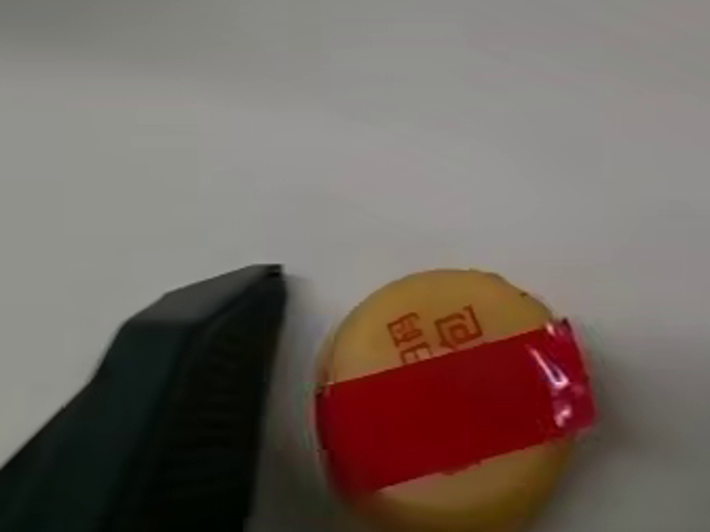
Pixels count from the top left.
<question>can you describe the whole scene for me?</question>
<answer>a round, yellowish object with red printed characters sits on a plain grey-white surface. a shiny red strip runs across its top. a dark gripper finger reaches in from the lower left.</answer>
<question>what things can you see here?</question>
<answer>there's a round yellowish object with a red strip across it, and a black gripper finger, on a plain pale surface.</answer>
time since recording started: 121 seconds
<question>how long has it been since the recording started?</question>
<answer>it's been 121 seconds since the recording started.</answer>
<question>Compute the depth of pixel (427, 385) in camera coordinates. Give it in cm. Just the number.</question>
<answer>8.7</answer>
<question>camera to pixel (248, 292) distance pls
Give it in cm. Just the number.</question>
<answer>8.8</answer>
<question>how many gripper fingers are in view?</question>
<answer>just one gripper finger is in view.</answer>
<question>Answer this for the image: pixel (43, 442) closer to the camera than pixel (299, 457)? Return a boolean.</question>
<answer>True</answer>
